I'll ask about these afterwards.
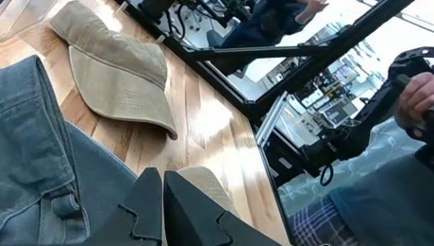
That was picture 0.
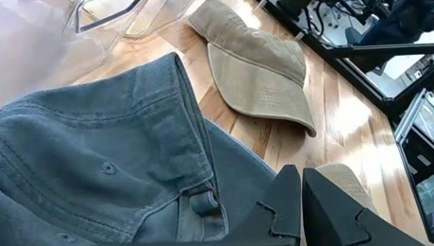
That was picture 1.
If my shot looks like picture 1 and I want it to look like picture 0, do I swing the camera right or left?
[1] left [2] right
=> [2] right
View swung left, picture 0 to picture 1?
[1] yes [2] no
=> [1] yes
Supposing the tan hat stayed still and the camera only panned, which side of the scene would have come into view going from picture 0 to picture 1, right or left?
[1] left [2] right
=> [1] left
